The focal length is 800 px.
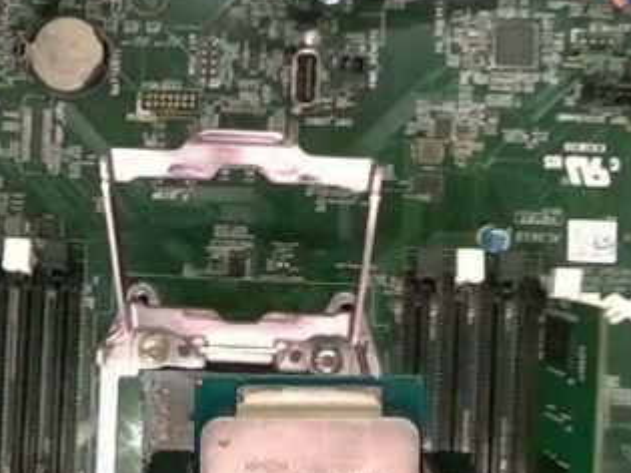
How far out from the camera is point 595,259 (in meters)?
0.22

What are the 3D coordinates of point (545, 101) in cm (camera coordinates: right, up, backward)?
(6.3, 3.7, -22.0)

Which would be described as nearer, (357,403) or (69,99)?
(357,403)

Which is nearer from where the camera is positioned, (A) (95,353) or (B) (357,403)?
(B) (357,403)

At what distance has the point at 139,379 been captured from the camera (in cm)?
21.5

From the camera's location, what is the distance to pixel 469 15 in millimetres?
219

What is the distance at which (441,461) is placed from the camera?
0.15 metres

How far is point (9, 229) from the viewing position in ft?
0.70

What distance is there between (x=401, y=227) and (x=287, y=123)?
0.04 metres

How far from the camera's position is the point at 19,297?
21.1cm

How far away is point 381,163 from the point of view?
0.22 metres

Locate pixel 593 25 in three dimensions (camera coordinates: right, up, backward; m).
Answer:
(0.077, 0.058, -0.220)

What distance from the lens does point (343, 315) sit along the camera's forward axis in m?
0.21

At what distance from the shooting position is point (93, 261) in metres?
0.21

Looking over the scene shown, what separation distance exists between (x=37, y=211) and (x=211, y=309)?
0.06 metres

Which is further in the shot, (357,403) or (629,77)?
(629,77)

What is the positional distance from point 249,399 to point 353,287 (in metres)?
0.07

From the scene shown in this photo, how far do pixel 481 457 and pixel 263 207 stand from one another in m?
0.09

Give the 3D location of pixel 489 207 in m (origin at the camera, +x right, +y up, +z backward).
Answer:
(0.047, 0.008, -0.221)

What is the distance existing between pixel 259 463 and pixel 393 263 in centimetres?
8.0
